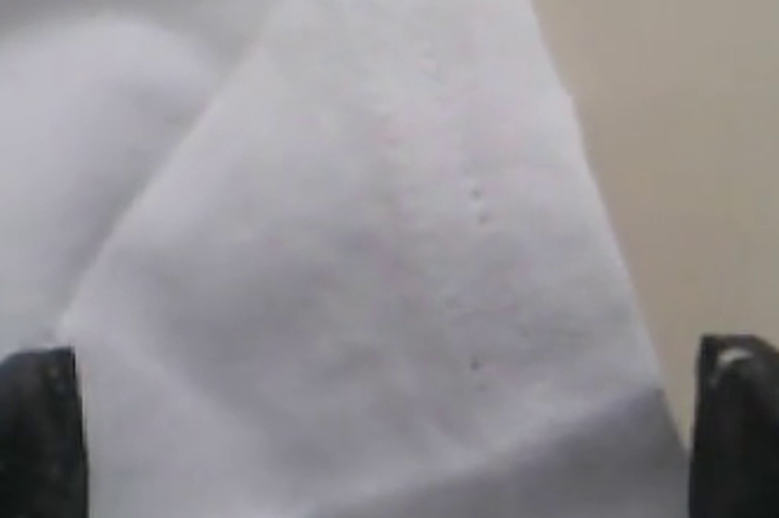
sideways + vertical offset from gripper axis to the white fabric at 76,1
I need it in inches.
1.4 inches to the left / 1.5 inches up

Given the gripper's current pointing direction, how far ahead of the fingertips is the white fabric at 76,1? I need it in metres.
0.025 metres

